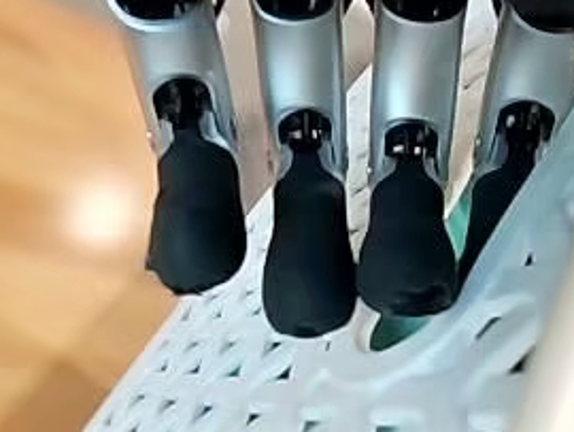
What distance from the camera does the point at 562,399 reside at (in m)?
0.06

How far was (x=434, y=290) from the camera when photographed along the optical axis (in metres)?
0.10

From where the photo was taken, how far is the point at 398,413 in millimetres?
105

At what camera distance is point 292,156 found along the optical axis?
0.13m

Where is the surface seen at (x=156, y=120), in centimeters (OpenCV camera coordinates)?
(-2.4, -1.8, 13.3)

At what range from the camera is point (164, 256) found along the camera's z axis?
4.42 inches

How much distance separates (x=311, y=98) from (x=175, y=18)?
1.05 inches

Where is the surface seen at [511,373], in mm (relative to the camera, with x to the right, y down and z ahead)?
(24, 17, 68)

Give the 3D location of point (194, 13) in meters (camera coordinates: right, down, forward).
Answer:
(-0.015, -0.034, 0.118)

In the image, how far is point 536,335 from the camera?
0.07m

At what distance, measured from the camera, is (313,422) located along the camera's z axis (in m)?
0.14

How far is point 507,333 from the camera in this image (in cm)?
7.5

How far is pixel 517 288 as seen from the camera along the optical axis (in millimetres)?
80
